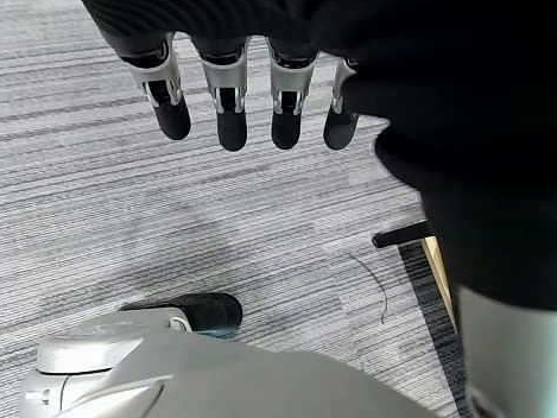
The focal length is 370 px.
Ranking the surface at (56, 46) and the surface at (221, 362) by depth, the farther comes out as the surface at (56, 46).
From the surface at (291, 381) to the surface at (372, 397) it is 0.9 inches.
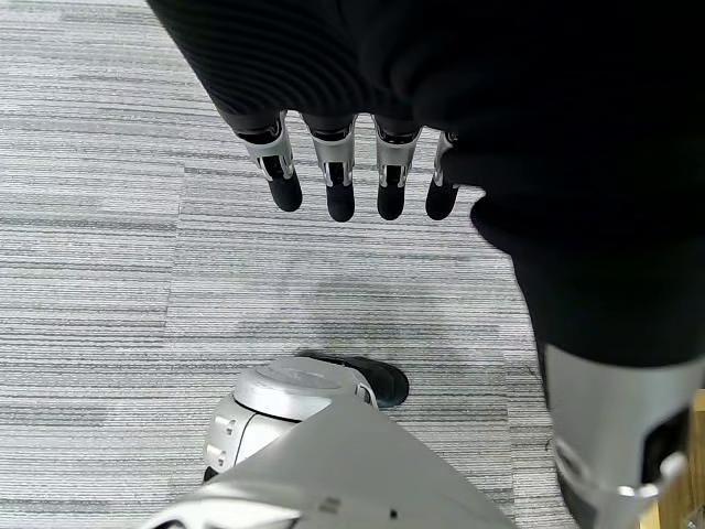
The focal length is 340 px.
Ranking the surface at (369, 450) and the surface at (30, 333) by depth, the farther comes out as the surface at (30, 333).
From the surface at (30, 333) to the surface at (43, 432) it is 5.7 inches.
